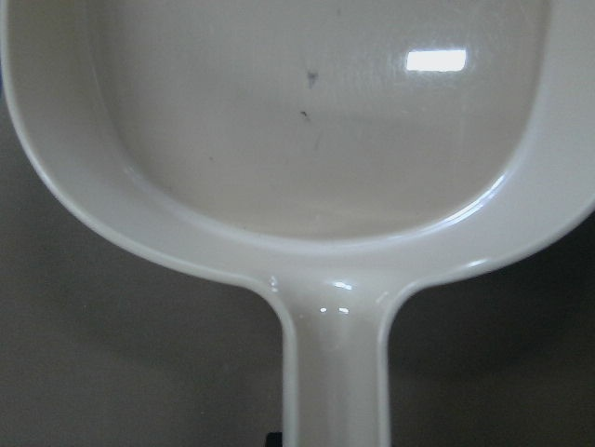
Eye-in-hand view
**Question:** Could you figure out which of the point at column 54, row 387 and the point at column 378, row 407 is farther away? Answer in JSON.
**Answer:** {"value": "point at column 54, row 387"}

**Question:** Give an estimate of the distance between the point at column 54, row 387 and the point at column 380, row 358. (Unit: centimetres) Answer in JSON.
**Answer:** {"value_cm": 16.8}

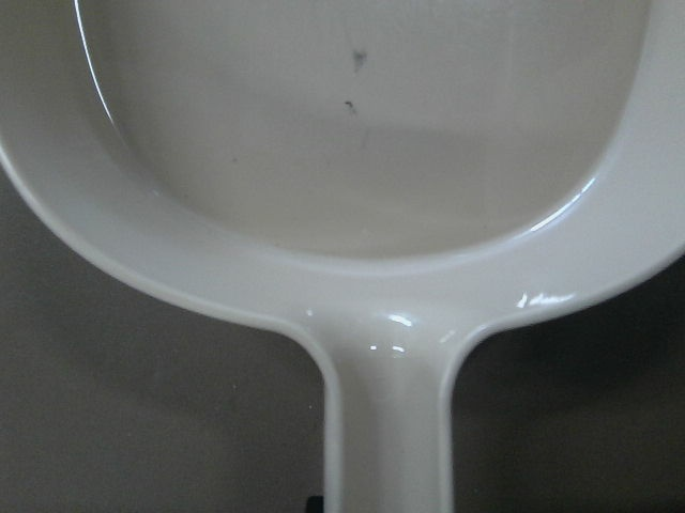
**Question:** Give an estimate of the distance between the point at column 625, row 389 and the point at column 263, row 125. (Unit: centimetres) Answer in JSON.
**Answer:** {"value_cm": 16.7}

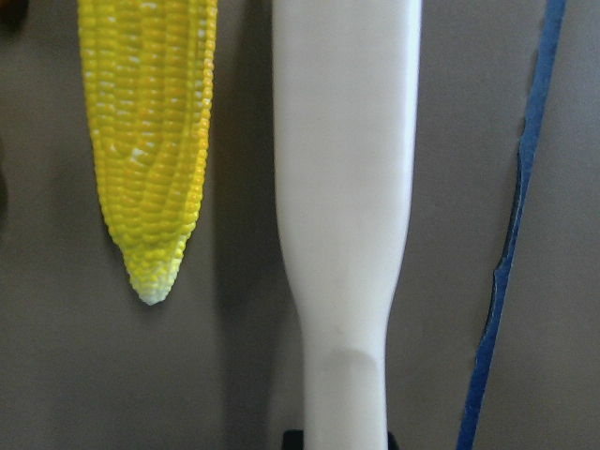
**Question:** Give an estimate of the distance between the point at column 56, row 239 and the point at column 135, row 142. (Unit: centimetres) Answer in JSON.
**Answer:** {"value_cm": 8.5}

